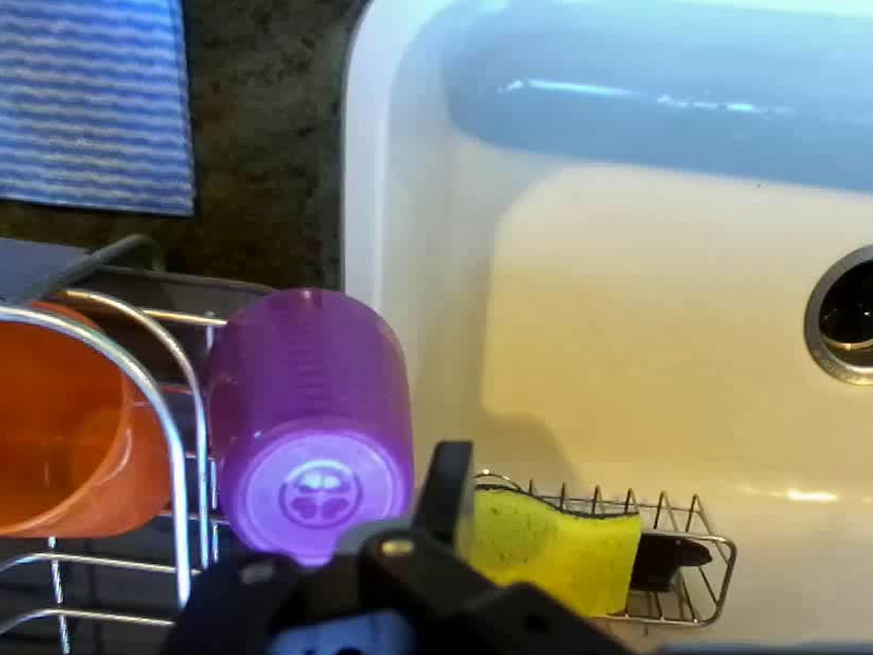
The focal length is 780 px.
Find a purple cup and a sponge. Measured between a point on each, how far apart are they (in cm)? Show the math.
Purple cup: at (309, 386), depth ≈ 24.1 cm
Sponge: at (556, 551), depth ≈ 47.5 cm
Offset across the image ≈ 12.9 cm
Depth offset = 47.5 - 24.1 = 23.4 cm
Straight-line distance = √(offset across the image² + depth offset²) = √(12.9² + 23.4²) = 26.7 cm
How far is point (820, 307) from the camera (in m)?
0.608
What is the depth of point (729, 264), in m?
0.586
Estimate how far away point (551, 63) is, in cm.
50.4
